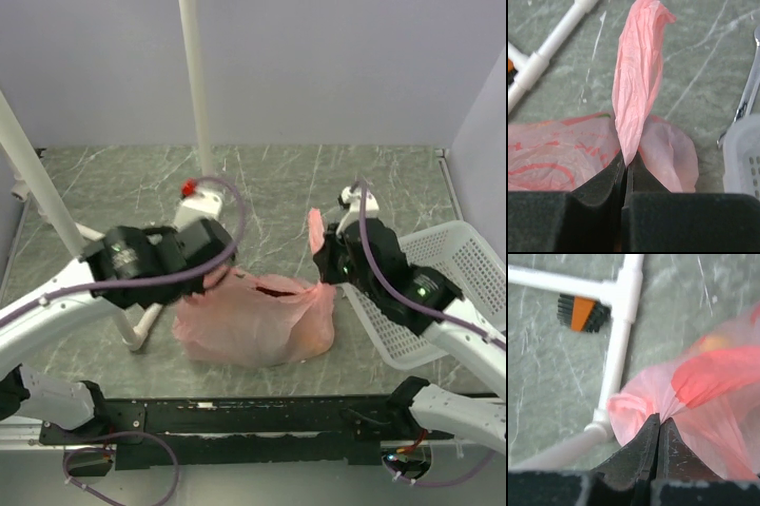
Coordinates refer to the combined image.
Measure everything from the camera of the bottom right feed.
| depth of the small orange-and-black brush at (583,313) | 434mm. |
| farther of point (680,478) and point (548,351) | Point (548,351). |
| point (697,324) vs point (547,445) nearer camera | Point (697,324). |
